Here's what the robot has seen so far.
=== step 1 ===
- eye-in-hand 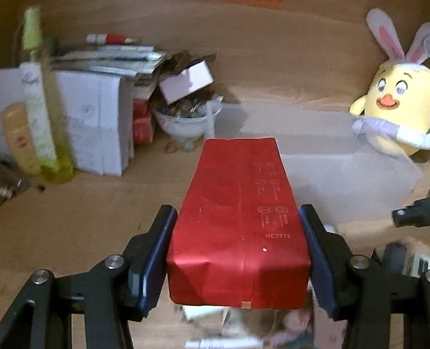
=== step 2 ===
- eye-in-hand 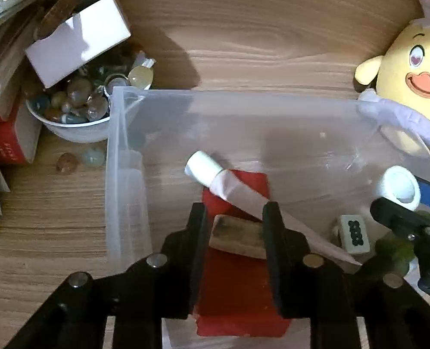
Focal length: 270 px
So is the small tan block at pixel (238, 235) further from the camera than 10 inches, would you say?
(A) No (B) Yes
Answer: A
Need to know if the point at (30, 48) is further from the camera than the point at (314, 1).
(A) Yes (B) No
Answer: B
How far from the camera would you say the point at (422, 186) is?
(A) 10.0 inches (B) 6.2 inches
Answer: B
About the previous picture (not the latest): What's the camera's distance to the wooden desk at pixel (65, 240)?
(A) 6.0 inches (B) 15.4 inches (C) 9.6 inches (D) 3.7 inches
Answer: C
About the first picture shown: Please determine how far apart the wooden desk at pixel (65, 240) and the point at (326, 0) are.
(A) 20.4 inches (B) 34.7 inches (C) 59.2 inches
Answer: A
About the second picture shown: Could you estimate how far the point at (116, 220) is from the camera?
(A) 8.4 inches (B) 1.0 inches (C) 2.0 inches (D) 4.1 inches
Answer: D
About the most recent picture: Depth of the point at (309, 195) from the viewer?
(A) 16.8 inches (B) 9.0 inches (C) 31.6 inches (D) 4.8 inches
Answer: B
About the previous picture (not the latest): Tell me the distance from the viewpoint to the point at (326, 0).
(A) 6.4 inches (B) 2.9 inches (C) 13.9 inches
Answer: C
